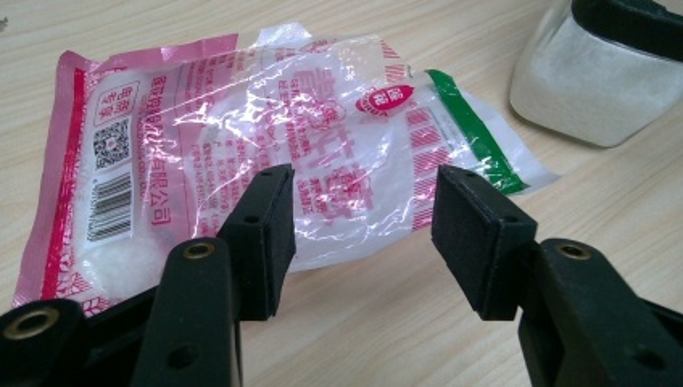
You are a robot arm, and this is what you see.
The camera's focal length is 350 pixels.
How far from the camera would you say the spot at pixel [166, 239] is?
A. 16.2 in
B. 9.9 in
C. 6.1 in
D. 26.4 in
C
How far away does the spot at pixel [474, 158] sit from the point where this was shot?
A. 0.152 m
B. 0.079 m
A
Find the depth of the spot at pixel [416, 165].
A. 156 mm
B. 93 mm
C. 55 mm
A
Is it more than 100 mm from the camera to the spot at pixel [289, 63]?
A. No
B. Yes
B
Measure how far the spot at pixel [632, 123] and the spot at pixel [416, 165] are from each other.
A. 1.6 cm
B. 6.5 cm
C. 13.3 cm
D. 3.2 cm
C
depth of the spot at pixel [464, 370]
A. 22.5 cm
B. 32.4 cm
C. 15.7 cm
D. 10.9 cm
C
